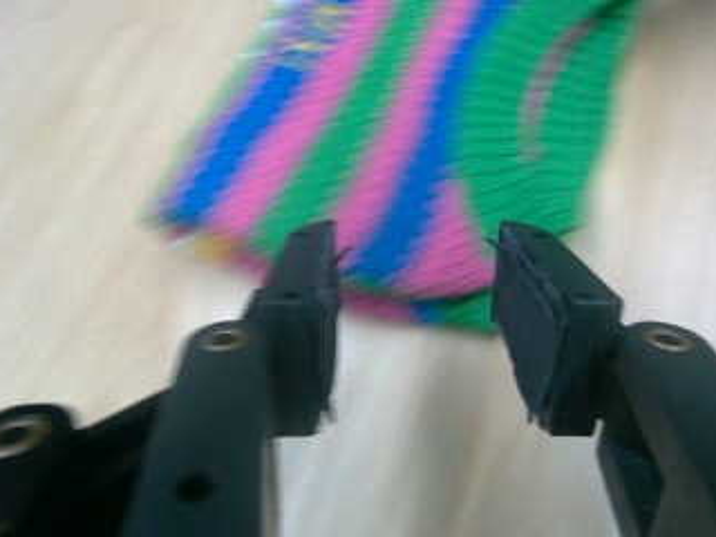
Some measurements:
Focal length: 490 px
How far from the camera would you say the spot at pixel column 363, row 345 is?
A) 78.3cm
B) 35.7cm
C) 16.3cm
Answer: C
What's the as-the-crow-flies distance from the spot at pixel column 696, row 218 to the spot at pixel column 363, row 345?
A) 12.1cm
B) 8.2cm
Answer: A
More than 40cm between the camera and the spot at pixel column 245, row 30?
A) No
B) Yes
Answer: A
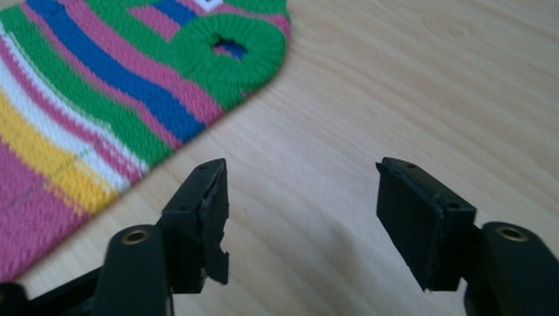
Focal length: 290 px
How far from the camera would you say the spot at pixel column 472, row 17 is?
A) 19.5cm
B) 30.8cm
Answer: A
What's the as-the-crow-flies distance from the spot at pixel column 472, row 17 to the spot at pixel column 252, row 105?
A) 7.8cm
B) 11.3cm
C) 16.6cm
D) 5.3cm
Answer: C
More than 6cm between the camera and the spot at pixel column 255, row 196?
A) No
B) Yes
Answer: B
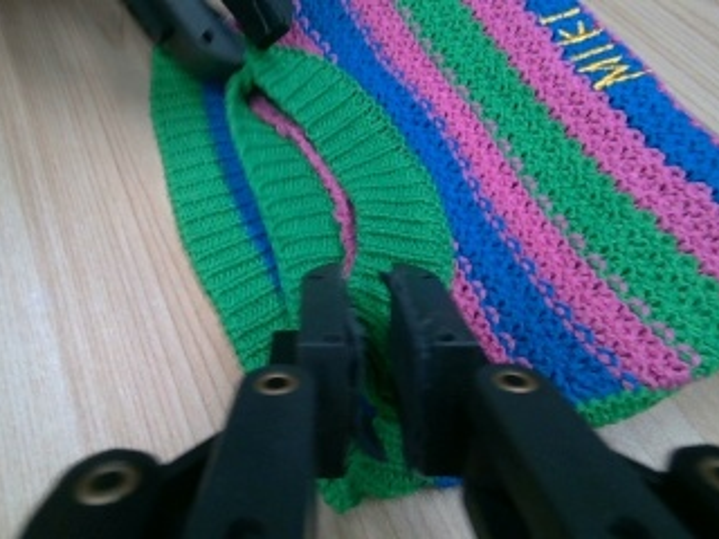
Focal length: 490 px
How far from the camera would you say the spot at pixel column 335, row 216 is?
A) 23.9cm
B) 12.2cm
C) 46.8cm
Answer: B
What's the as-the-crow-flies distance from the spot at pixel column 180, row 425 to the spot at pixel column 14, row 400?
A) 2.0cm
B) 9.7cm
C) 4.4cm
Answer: C
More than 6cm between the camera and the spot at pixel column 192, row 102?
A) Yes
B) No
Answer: A
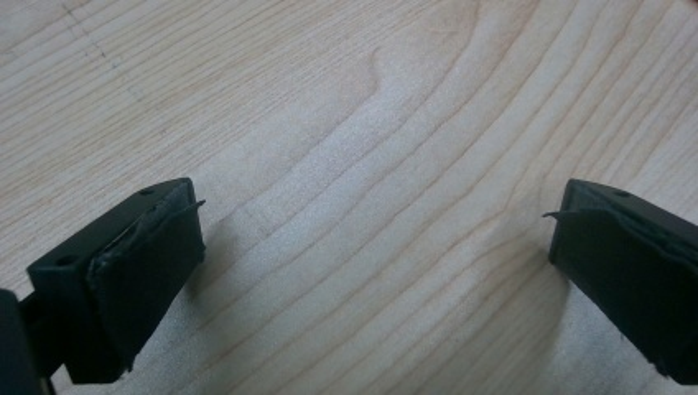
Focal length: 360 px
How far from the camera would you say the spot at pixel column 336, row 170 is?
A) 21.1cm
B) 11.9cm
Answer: B
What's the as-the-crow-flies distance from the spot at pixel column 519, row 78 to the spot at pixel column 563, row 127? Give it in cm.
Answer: 2.5cm.
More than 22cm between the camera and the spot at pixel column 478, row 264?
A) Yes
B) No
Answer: B
